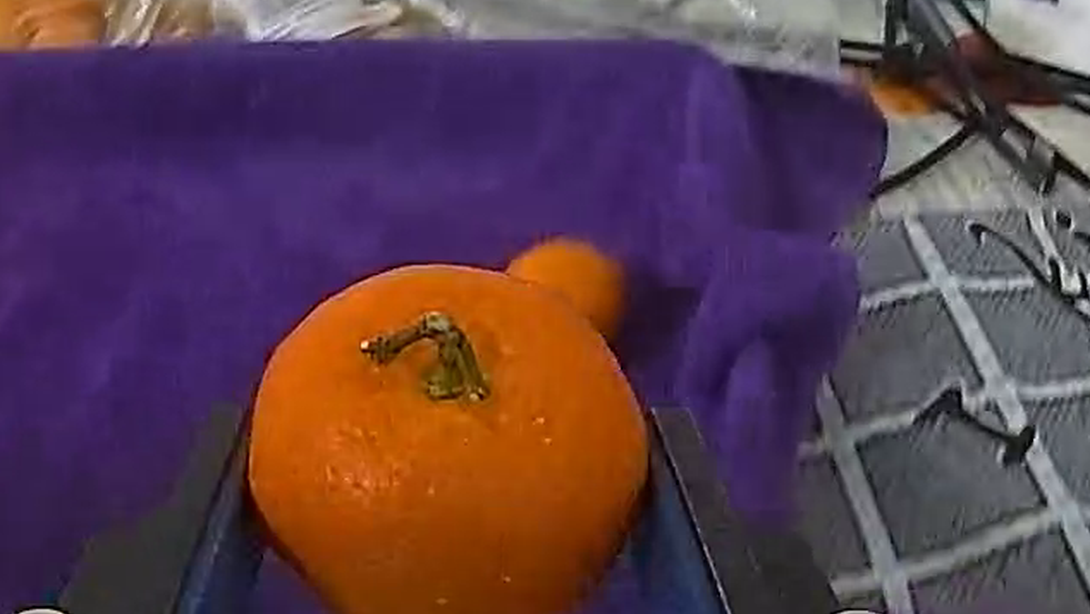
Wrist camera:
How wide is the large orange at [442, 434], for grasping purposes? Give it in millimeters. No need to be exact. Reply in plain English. The breadth of the large orange at [442, 434] is about 38 millimetres.
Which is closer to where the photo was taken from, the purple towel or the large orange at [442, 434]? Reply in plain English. Between the purple towel and the large orange at [442, 434], the one that comes first in depth is the large orange.
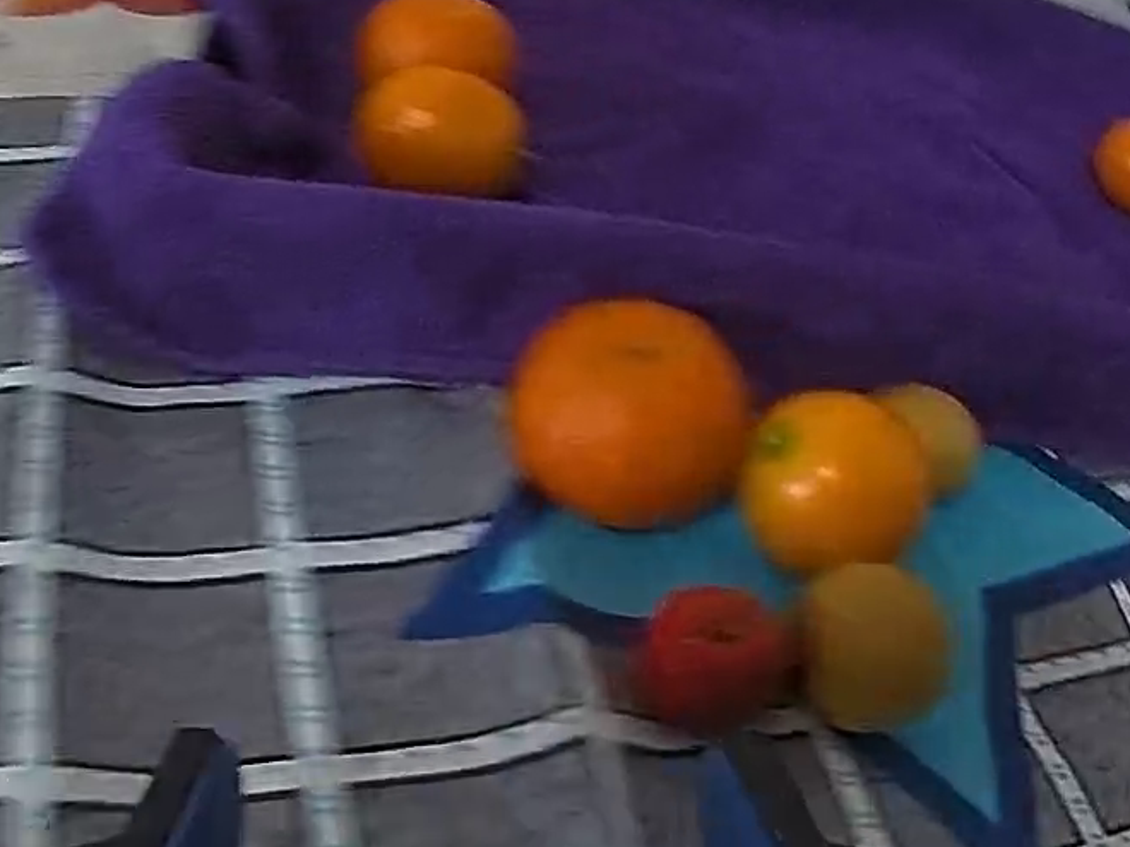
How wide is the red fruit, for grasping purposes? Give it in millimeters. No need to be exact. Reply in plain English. The breadth of the red fruit is about 24 millimetres.
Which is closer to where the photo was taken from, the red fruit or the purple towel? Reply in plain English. Between the red fruit and the purple towel, the one that comes first in depth is the red fruit.
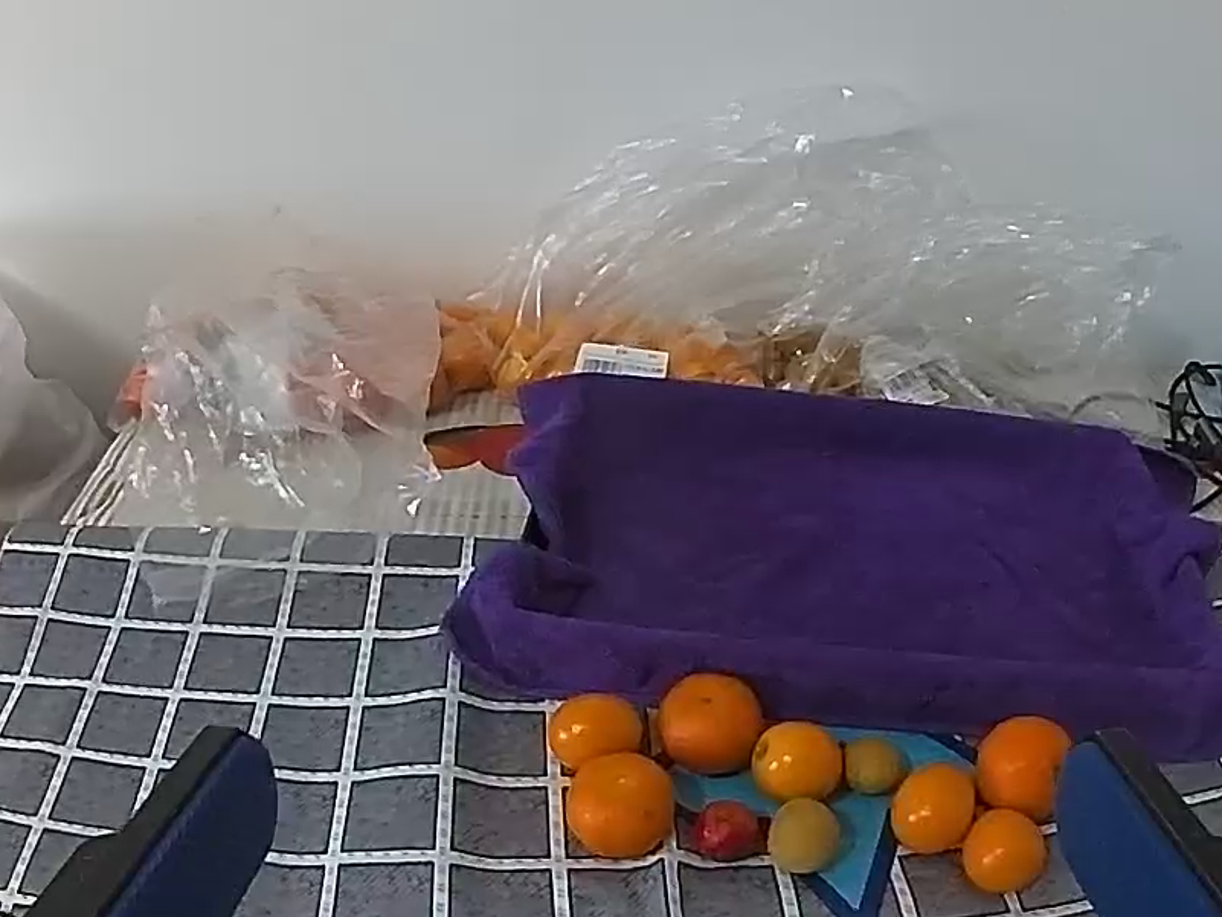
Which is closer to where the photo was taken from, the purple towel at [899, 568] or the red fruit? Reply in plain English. Between the purple towel at [899, 568] and the red fruit, the one that comes first in depth is the red fruit.
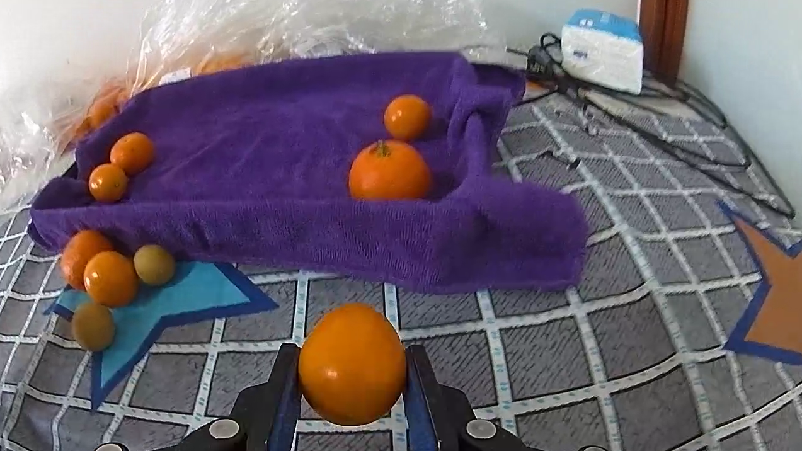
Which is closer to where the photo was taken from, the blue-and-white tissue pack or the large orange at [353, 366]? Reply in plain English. Between the blue-and-white tissue pack and the large orange at [353, 366], the one that comes first in depth is the large orange.
